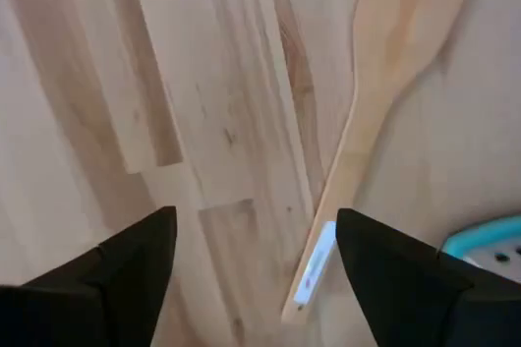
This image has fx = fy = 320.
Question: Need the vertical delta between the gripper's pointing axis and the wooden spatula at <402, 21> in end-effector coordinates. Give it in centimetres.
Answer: 7.8 centimetres up

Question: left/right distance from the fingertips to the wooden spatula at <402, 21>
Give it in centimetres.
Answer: 10.4 centimetres right

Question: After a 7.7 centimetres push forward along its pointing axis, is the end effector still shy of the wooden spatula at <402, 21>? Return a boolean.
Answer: true

